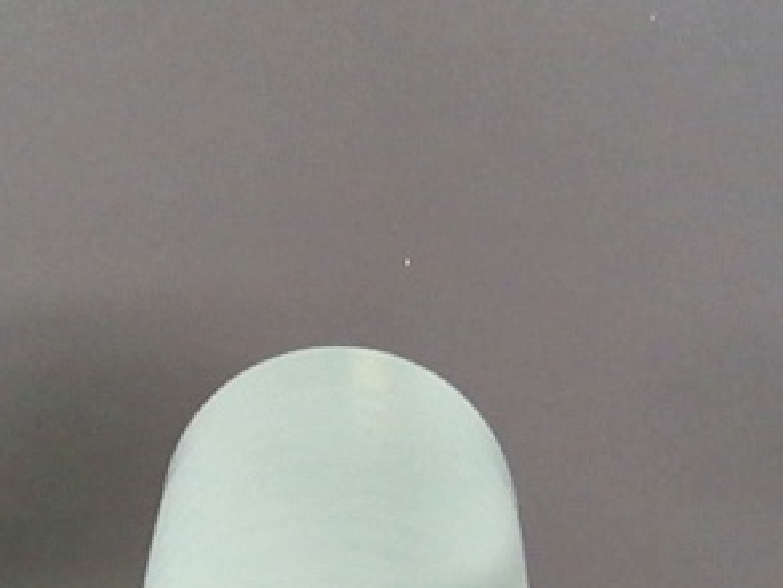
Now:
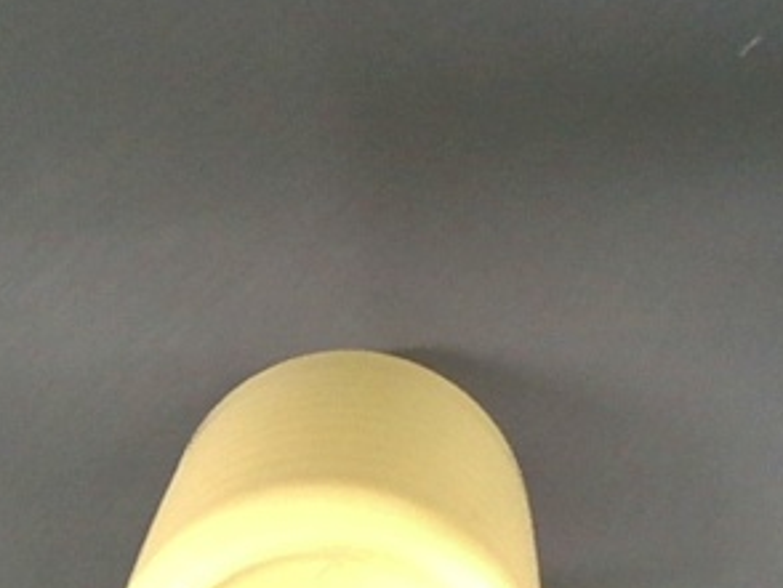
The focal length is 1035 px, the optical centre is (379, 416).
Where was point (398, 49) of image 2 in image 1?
out of view
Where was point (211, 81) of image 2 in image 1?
out of view
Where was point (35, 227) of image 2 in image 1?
out of view
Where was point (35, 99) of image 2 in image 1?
out of view
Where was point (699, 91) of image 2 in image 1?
out of view
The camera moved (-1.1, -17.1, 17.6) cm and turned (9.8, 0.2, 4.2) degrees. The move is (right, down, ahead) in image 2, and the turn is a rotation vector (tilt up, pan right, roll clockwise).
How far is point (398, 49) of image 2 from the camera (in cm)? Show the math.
Same point in image 1: out of view, so can't triangulate
Depth ≈ 22.2 cm
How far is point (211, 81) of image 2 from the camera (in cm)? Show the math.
Same point in image 1: out of view, so can't triangulate
Depth ≈ 22.3 cm
